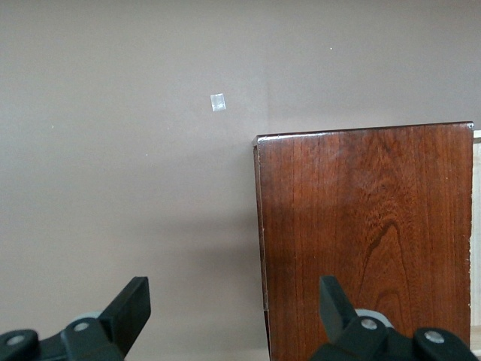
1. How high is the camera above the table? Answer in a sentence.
The camera is 553mm above the table.
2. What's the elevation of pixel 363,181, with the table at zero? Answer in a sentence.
Measured up from the table, pixel 363,181 is at 209mm.
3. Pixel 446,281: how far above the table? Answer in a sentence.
Measured up from the table, pixel 446,281 is at 208mm.
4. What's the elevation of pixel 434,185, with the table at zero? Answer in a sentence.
Measured up from the table, pixel 434,185 is at 209mm.
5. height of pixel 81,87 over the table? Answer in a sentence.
Relative to the table, the height of pixel 81,87 is 0mm.
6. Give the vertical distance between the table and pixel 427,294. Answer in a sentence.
Relative to the table, the height of pixel 427,294 is 208mm.
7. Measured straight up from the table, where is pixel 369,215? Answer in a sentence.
Measured up from the table, pixel 369,215 is at 209mm.
